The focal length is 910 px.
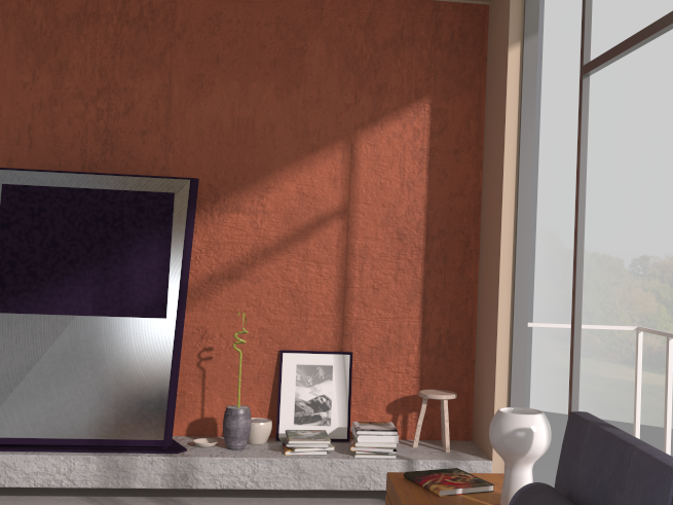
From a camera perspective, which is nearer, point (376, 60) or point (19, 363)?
point (19, 363)

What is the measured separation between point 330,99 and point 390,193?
0.73 m

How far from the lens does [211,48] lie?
583cm

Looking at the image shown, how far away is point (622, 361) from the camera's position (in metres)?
21.9

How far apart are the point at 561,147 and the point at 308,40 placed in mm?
18119

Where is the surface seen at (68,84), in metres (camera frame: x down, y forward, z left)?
(-1.05, 5.78, 1.66)

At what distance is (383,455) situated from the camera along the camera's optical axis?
5365mm

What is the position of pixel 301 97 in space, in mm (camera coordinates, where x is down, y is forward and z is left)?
(-1000, 5864, 224)

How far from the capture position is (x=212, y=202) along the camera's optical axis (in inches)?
230

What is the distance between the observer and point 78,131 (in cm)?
579

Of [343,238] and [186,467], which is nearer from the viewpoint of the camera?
[186,467]

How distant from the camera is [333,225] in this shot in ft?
19.3

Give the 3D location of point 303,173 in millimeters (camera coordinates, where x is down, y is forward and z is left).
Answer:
(-509, 5869, 209)

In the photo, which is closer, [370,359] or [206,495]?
[206,495]

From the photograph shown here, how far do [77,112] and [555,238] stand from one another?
61.1ft

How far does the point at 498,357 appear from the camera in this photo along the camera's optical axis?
5.36 metres

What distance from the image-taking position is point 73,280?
5.36 metres

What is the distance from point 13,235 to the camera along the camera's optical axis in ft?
17.6

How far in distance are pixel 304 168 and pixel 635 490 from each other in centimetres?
381

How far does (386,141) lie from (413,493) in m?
2.94

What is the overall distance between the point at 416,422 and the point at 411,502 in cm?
261
